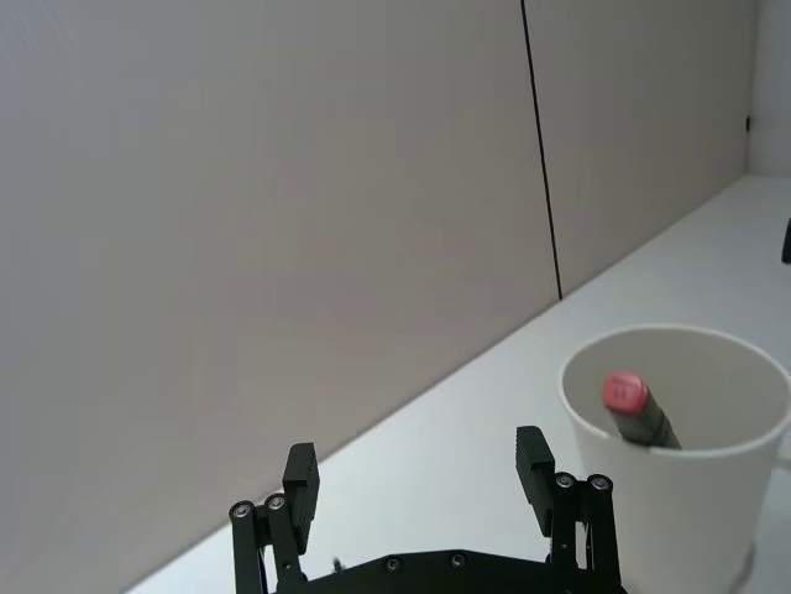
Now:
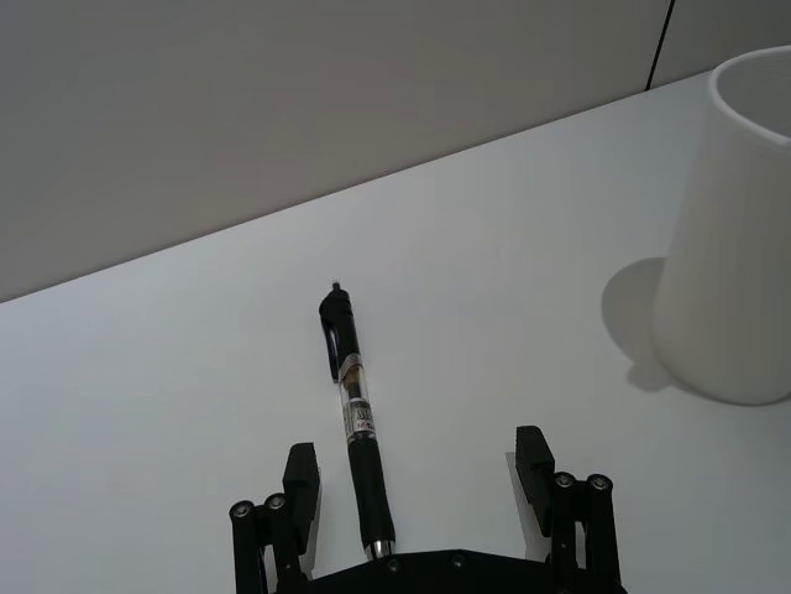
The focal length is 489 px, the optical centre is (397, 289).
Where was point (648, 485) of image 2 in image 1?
out of view
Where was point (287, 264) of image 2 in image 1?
hidden
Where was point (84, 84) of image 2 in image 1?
[117, 448]
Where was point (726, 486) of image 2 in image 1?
out of view
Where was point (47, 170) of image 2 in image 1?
[88, 521]
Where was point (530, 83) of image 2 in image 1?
[463, 329]
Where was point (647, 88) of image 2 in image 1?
[560, 297]
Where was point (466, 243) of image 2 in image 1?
[440, 489]
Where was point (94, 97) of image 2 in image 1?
[125, 454]
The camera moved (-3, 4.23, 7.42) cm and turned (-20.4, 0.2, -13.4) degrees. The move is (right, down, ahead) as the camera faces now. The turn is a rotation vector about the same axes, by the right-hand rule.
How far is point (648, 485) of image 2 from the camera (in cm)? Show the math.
In image 1: out of view, so can't triangulate
Depth ≈ 17.8 cm
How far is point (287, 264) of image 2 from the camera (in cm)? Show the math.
In image 1: hidden, so can't triangulate
Depth ≈ 27.3 cm
